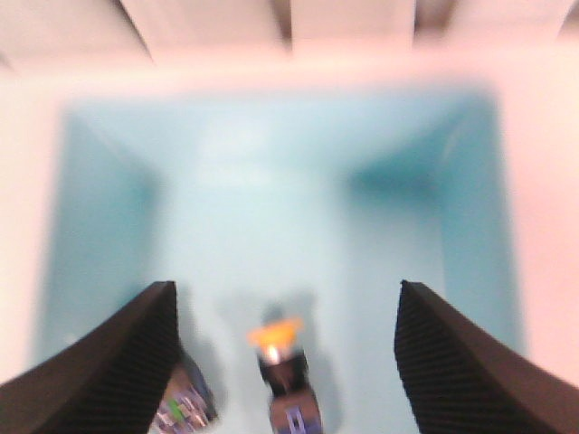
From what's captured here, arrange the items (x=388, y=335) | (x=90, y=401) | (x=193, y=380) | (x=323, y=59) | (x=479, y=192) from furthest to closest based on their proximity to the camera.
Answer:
(x=323, y=59)
(x=388, y=335)
(x=193, y=380)
(x=479, y=192)
(x=90, y=401)

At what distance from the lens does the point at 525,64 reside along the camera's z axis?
0.365 meters

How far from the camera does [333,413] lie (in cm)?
30.7

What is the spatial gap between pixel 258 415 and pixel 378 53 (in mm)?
291

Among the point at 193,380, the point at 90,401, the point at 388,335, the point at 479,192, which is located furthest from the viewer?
the point at 388,335

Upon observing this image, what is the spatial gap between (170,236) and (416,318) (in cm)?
27.4

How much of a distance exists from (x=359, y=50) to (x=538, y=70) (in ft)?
0.477

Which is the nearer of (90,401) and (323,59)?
(90,401)

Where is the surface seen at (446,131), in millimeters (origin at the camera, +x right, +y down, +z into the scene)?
(97, -46, 272)

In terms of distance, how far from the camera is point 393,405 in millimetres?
305

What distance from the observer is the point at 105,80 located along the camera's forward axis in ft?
1.306

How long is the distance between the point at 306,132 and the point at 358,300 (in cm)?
13.1

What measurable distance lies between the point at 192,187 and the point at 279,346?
0.143 metres

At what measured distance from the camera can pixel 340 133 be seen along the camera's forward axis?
0.281 m

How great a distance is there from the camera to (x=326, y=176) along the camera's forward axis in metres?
0.343

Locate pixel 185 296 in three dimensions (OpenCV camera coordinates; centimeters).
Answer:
(-7.5, 6.7, 33.4)

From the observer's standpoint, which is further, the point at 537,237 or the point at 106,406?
the point at 537,237

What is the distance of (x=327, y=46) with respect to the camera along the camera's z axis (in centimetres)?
35.8

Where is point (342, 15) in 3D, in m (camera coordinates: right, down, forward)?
(0.040, -0.136, 0.320)

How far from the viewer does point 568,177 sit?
0.338m

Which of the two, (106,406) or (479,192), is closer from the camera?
(106,406)

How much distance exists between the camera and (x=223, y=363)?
321 millimetres
